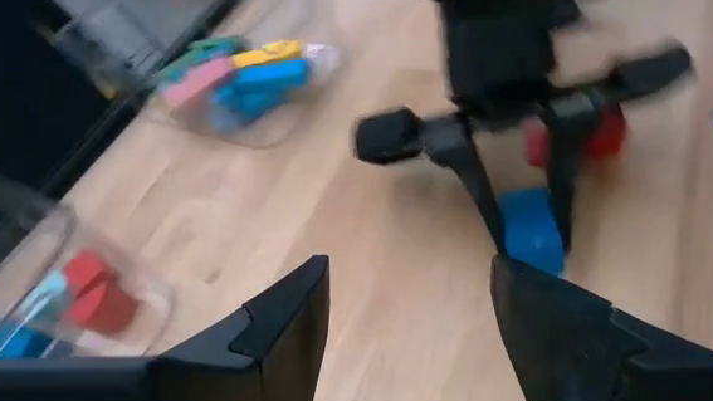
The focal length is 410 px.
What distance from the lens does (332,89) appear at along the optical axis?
41.0cm

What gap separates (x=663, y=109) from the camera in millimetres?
283

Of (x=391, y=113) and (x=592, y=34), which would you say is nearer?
(x=391, y=113)

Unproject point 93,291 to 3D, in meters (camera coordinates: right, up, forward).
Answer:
(-0.198, -0.068, 0.310)

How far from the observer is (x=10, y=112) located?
42.4 cm

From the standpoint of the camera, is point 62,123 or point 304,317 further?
point 62,123

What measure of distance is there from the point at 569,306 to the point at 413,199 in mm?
233

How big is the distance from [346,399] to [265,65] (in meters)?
0.317

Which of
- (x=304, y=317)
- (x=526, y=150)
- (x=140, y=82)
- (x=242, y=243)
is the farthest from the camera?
(x=140, y=82)

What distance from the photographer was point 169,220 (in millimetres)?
372

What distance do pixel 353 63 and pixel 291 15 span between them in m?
0.160

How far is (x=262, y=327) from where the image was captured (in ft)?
0.221

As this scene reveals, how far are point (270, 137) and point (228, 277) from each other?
0.479 feet

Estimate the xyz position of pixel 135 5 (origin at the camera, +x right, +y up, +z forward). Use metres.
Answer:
(-0.255, 0.224, 0.477)

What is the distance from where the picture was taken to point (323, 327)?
0.101 meters

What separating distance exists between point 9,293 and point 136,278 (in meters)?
0.142

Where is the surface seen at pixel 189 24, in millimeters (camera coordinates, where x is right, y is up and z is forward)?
(-221, 233, 548)

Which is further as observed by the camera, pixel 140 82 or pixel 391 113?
pixel 140 82

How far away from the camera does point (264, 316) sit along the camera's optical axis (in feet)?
0.233

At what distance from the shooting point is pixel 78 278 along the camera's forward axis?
0.330 m

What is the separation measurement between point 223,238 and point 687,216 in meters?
0.327

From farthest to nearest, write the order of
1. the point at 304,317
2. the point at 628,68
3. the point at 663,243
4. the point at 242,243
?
the point at 242,243 → the point at 663,243 → the point at 628,68 → the point at 304,317

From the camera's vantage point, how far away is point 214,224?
35.2 cm
